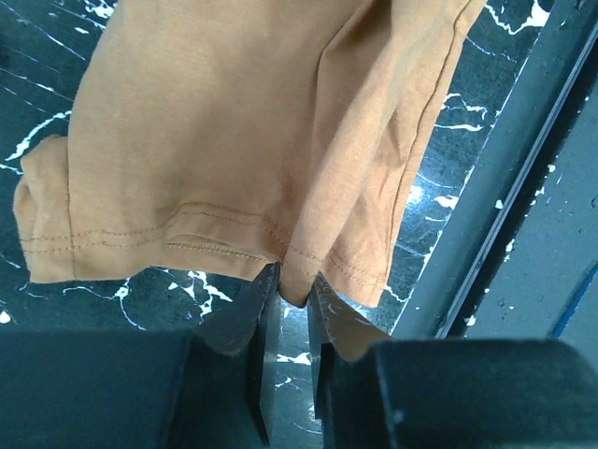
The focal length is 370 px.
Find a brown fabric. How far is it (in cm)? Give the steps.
Location: (248, 135)
Edges: (36, 147), (422, 152)
Size in the image = sqrt((422 - 36)^2 + (152 - 147)^2) = 386 px
Actual size ≈ 17.7 cm
Distance from the camera = focal length * actual size / size in the image = 370 * 17.7 / 386 = 17.0 cm
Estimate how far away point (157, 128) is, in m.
0.160
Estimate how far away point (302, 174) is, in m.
0.172
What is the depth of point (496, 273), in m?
0.214
